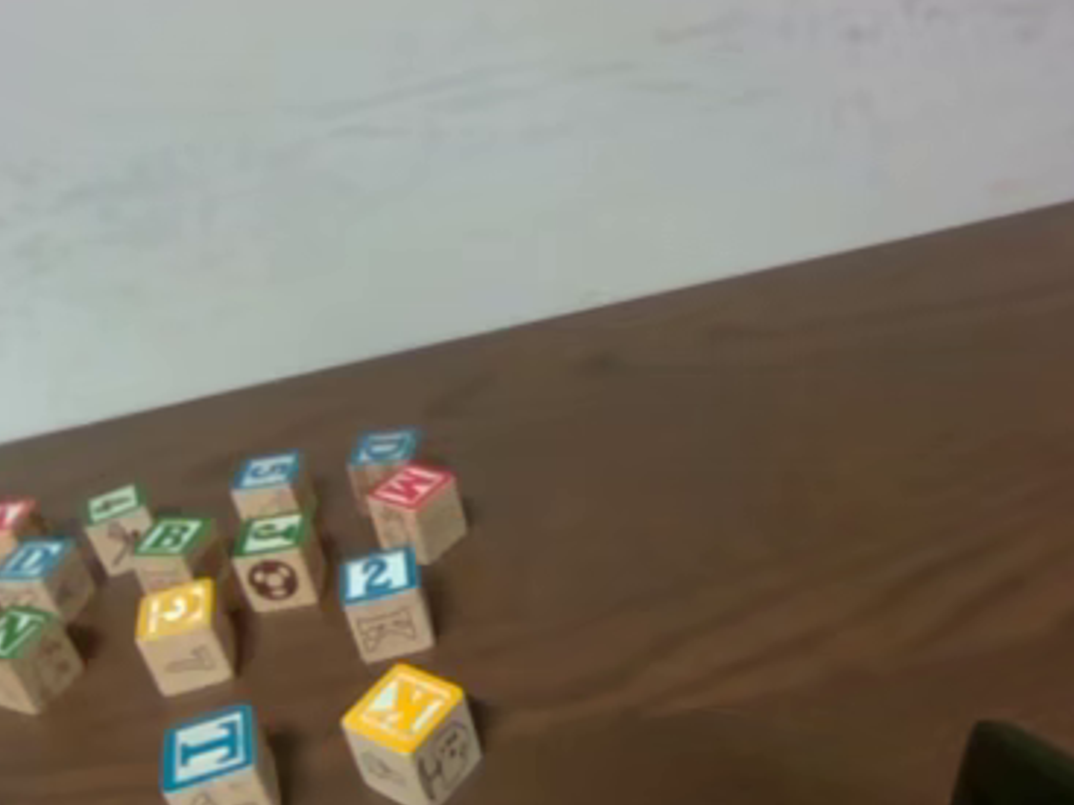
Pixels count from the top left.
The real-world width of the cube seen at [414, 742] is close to 41 millimeters.
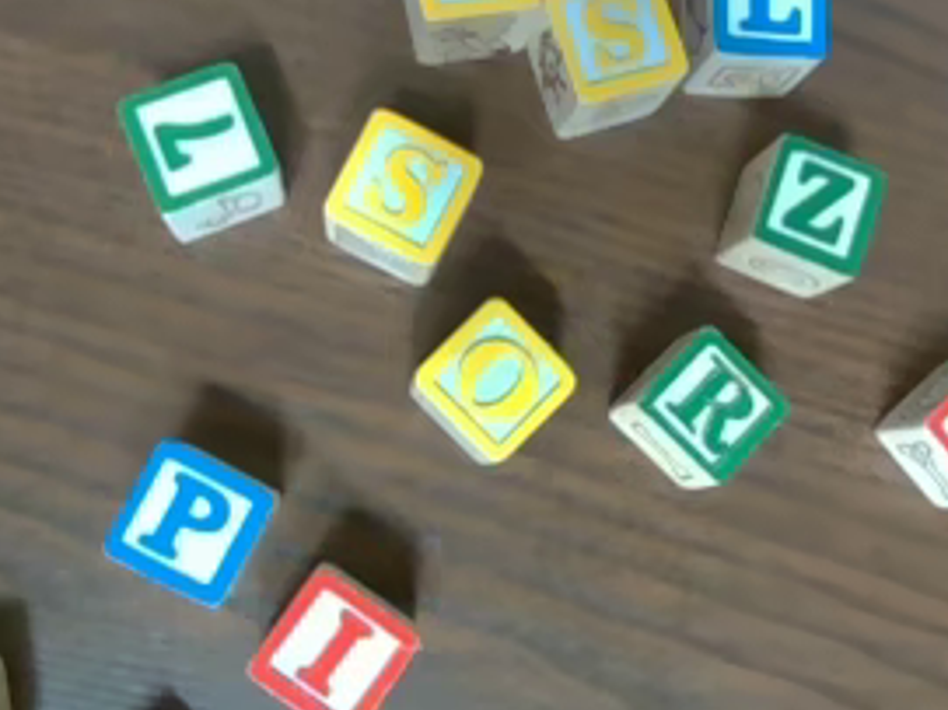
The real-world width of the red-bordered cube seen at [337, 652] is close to 30 millimeters.
